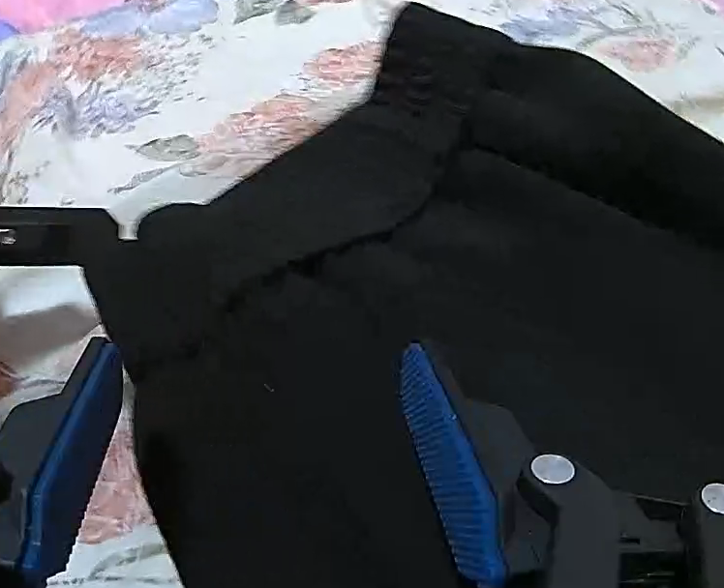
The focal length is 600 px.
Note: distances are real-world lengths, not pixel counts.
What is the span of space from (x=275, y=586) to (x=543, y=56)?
0.695 feet

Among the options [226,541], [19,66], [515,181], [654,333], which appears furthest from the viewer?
[19,66]

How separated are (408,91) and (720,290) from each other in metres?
0.147

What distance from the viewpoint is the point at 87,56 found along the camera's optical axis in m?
0.407

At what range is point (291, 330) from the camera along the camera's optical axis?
18.1cm

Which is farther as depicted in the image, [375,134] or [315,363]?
[375,134]

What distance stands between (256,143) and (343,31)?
0.154m

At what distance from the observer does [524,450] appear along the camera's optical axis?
8.6 cm

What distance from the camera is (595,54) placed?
1.272 ft

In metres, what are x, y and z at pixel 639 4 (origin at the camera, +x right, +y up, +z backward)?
(0.259, 0.243, -0.452)

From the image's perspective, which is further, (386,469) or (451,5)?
(451,5)

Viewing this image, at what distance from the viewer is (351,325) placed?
181mm

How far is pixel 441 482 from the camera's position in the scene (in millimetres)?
91

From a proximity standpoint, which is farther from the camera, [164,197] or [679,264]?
[164,197]

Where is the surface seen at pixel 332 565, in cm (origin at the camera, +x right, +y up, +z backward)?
(-0.5, -6.4, -13.2)

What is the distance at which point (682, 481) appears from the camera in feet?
0.467

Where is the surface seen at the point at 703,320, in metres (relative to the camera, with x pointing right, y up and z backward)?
(0.113, -0.012, -0.176)

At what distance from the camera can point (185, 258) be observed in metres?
0.199

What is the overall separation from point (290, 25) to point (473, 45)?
24.6 cm

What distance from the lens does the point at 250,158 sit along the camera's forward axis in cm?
31.6

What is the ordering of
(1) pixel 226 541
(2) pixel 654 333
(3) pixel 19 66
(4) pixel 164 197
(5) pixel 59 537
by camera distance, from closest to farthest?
(5) pixel 59 537 → (1) pixel 226 541 → (2) pixel 654 333 → (4) pixel 164 197 → (3) pixel 19 66

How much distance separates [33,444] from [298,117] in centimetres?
29.4

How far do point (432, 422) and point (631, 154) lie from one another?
0.491ft
